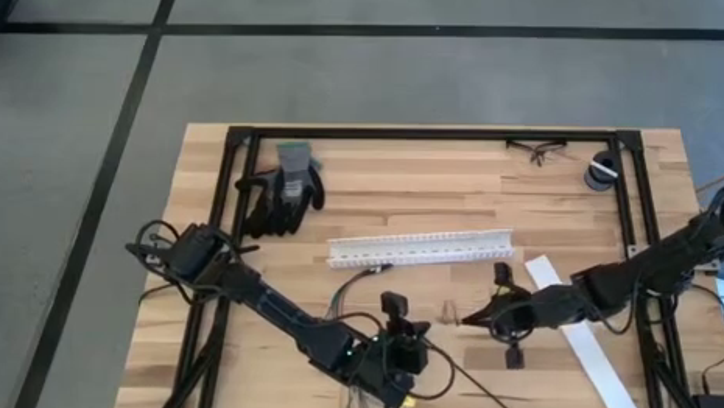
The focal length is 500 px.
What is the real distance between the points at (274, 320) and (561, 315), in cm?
41.7
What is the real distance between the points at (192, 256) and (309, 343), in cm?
20.8
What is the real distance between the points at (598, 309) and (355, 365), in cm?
39.6
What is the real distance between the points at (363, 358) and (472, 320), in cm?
21.2
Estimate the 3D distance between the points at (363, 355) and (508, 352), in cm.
23.7
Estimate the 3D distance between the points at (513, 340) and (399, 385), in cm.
21.0
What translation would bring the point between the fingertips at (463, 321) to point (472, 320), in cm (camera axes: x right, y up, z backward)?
1.6, 0.4, 0.7
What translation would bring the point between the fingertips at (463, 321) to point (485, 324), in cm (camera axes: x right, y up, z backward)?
3.6, 0.1, 3.0
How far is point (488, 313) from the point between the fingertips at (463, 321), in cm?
5.4
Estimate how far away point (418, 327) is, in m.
0.920
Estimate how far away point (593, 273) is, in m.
0.800
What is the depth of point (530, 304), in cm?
82.6
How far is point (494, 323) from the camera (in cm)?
84.6
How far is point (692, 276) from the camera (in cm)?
89.8
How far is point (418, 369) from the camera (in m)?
0.833
